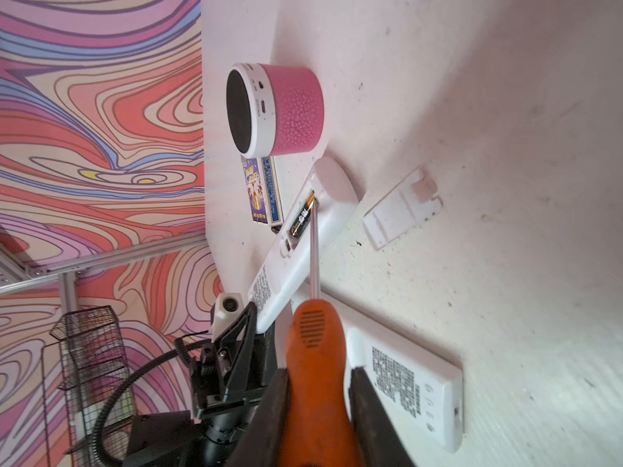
For this image, determine the depth of the loose battery cover at (x=403, y=210).
154 mm.

Range to the screwdriver at (x=314, y=355)?
86 mm.

Which object lies further away from the lens, point (x=525, y=297) or point (x=608, y=169)?
Point (x=525, y=297).

How much distance separates the camera from the remote control at (x=285, y=267)?
224 mm.

Please tell me the depth of point (x=598, y=29) as seen from the camera.
77 mm.

Which object lies further away from the lens, point (x=226, y=364) or point (x=522, y=204)?
Point (x=226, y=364).

